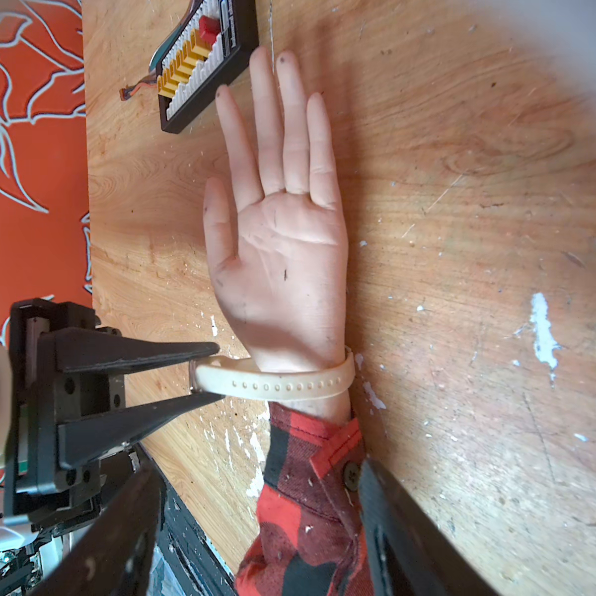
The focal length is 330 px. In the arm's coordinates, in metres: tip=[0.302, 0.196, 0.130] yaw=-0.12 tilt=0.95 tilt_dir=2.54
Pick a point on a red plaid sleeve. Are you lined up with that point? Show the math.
Red plaid sleeve: pixel (305, 555)
Spot straight below the gripper: (443, 387)
Offset right in the image: about -0.051 m
Offset up in the image: about -0.095 m
Image right, in the arm's axes = (cos(yaw), sin(yaw)) = (cos(-0.12), sin(-0.12)) = (0.993, -0.120)
Image up, in the arm's axes = (-sin(yaw), cos(yaw)) = (0.120, 0.993)
Move = offset right * image right + offset up * image up = -0.051 * (0.993, -0.120) + (-0.095) * (0.120, 0.993) = (-0.062, -0.088) m
Goal = tip + move = (0.302, 0.196) + (-0.062, -0.088) = (0.240, 0.108) m
Distance to move = sqrt((-0.062)^2 + (-0.088)^2) = 0.108 m
Lined up (within 0.02 m)? 0.108 >= 0.02, so no
